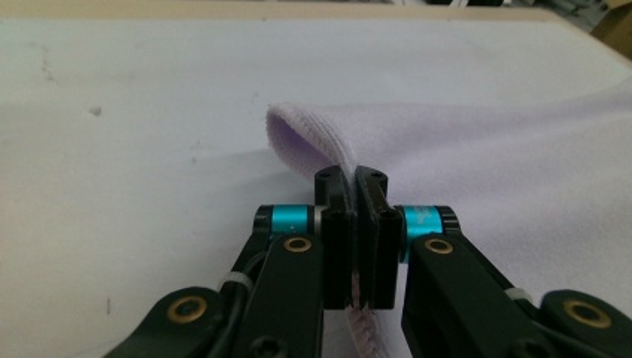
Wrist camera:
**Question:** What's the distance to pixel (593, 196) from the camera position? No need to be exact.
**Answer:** about 20 centimeters

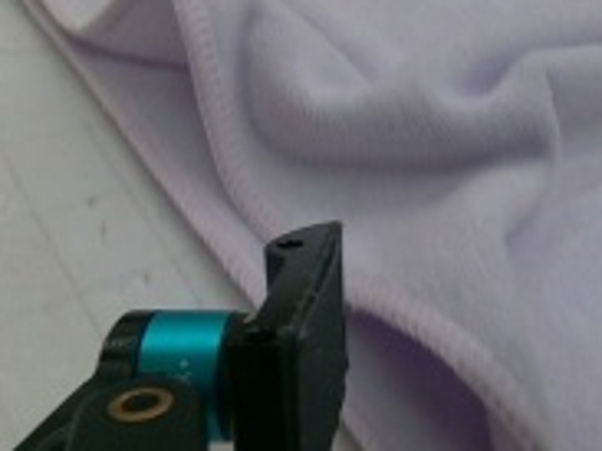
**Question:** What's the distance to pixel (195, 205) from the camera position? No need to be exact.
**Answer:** about 17 centimeters

